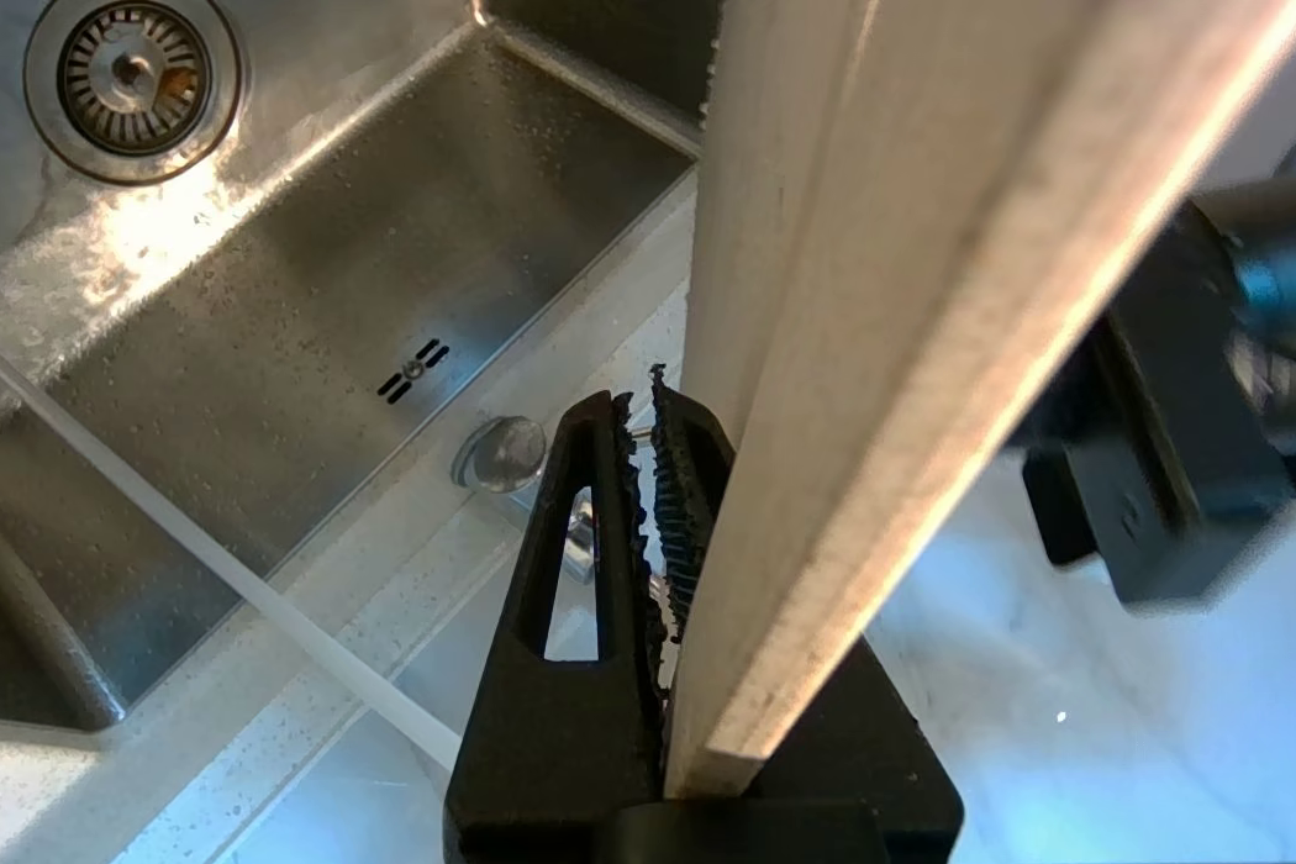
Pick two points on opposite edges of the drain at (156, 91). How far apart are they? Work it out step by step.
Actual size ≈ 11.3 cm
Edges: (26, 91), (237, 91)
Apparent size = 237 − 26 = 211 px
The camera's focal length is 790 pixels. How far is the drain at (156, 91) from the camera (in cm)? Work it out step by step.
Depth = focal length × actual size / apparent size = 790 × 11.3 / 211 = 42.3 cm
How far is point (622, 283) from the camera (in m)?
0.53
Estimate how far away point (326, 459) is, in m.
0.47
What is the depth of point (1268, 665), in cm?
48.5
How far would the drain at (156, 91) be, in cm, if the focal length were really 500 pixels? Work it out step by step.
Depth = focal length × actual size / apparent size = 500 × 11.3 / 211 = 26.8 cm
